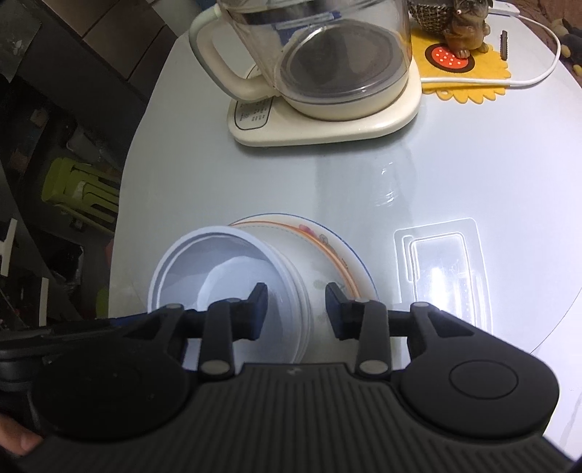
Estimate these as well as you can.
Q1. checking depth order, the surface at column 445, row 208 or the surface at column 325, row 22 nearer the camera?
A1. The surface at column 325, row 22.

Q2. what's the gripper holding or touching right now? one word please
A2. bowl

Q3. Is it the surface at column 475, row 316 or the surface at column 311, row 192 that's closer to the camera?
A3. The surface at column 475, row 316.

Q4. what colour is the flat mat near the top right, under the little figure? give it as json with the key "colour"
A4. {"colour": "yellow"}

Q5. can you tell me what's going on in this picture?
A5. a black gripper is at a white bowl that's tipped on its side over a plate on a white table, with a clear jug-like appliance on a cream base behind it.

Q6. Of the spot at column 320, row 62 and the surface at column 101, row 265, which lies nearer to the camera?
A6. The spot at column 320, row 62.

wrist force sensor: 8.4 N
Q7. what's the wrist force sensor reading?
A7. it reads 8.4 N

